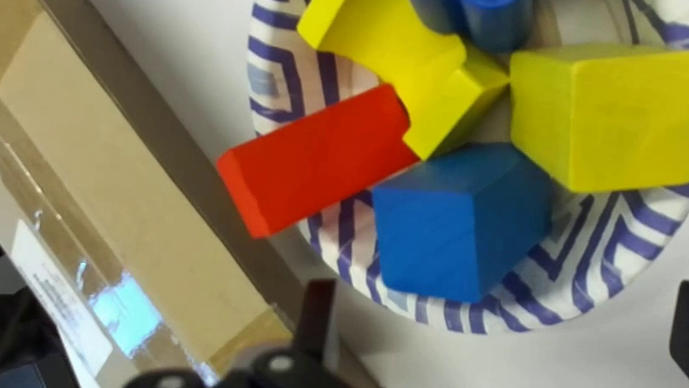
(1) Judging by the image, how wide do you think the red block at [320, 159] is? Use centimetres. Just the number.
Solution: 2.8
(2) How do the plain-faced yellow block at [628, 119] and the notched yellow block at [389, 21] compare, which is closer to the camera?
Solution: plain-faced yellow block
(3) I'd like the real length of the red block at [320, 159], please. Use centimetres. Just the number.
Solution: 6.2
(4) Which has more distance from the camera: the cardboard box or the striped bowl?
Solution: cardboard box
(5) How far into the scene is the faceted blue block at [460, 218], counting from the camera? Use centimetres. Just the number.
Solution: 15.1
